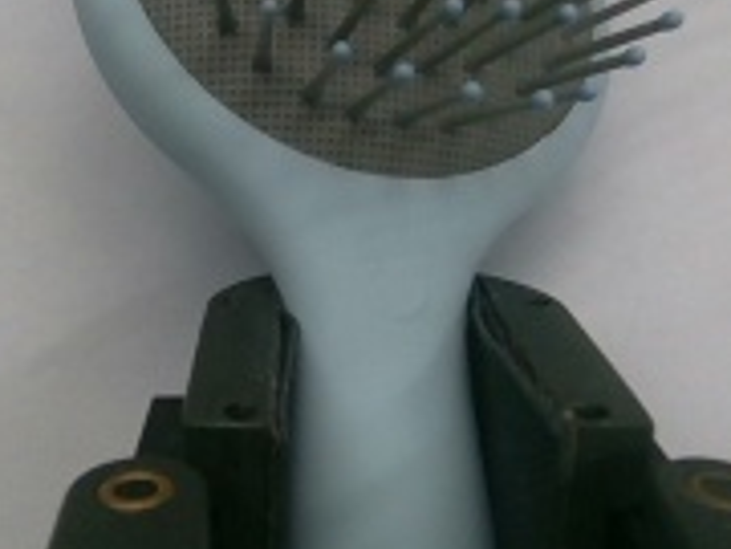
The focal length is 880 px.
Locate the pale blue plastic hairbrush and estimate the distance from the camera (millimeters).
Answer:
(383,221), 93 millimeters

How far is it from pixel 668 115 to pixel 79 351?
90mm

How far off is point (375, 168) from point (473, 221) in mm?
12

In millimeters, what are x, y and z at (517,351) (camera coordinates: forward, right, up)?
(87, 14, -8)

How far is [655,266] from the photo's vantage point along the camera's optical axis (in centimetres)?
12.3

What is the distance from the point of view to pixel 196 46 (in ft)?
0.292

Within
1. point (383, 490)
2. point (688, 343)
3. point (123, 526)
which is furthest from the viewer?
point (688, 343)

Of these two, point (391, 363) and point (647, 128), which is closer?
point (391, 363)

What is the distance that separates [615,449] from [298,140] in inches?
1.70

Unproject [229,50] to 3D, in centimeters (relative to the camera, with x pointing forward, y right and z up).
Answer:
(9.0, -1.4, 2.3)

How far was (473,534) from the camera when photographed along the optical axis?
87 millimetres

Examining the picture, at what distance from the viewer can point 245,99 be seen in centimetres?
9.0

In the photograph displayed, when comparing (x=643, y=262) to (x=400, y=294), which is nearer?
(x=400, y=294)

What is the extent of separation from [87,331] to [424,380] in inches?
2.00

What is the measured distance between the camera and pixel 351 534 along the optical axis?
85 millimetres

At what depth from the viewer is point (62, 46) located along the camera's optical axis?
0.445 ft

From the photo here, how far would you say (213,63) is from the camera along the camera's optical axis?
89 millimetres

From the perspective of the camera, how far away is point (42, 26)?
0.450 ft
